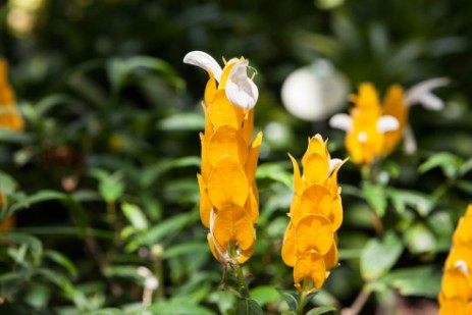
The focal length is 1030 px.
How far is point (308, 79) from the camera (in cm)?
106.9
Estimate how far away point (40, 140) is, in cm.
83.9
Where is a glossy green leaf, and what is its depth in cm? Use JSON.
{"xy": [415, 280], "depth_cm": 68.8}
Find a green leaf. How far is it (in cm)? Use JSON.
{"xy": [136, 62], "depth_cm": 82.6}
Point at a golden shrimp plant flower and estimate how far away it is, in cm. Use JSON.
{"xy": [228, 159], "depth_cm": 48.2}
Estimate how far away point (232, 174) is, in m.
0.484
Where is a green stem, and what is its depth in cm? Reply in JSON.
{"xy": [241, 281], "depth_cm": 50.2}
